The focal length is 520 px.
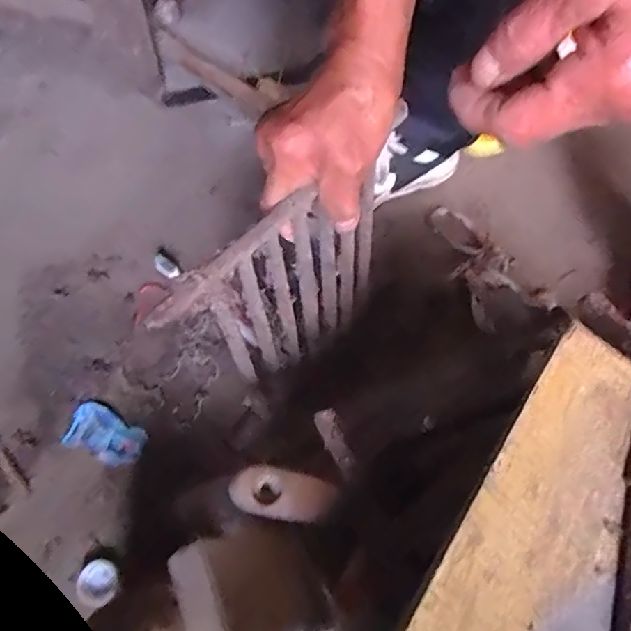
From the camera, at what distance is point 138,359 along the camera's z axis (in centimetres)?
51.9

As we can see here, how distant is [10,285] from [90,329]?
0.328ft

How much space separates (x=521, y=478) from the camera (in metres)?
0.241

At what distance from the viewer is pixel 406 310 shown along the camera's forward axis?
0.554 m

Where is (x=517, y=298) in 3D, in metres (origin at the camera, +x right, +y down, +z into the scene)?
(0.223, -0.019, 0.569)

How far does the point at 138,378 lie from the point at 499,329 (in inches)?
14.74

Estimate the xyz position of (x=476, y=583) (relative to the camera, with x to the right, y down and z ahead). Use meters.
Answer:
(0.071, 0.119, 0.228)

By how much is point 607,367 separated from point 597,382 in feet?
0.033

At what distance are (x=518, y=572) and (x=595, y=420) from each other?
0.083m

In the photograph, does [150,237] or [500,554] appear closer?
[500,554]

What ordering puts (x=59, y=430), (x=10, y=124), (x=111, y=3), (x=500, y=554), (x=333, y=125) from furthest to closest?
1. (x=10, y=124)
2. (x=111, y=3)
3. (x=59, y=430)
4. (x=333, y=125)
5. (x=500, y=554)

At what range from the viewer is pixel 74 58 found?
2.157 ft

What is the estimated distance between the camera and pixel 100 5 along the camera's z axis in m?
0.552

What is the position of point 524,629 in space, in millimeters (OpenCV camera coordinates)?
(92, 138, 227)

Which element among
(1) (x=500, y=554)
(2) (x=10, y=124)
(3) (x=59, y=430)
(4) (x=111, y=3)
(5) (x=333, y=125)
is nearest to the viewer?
(1) (x=500, y=554)

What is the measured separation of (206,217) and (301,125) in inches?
13.49

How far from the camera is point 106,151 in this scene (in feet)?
2.049

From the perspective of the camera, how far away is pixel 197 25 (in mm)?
746

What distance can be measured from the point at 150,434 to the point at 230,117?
0.395m

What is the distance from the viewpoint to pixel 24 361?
50.4cm

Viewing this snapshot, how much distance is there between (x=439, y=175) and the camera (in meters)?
0.618

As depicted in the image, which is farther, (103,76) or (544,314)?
(103,76)

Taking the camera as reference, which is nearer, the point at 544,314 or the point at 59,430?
the point at 59,430
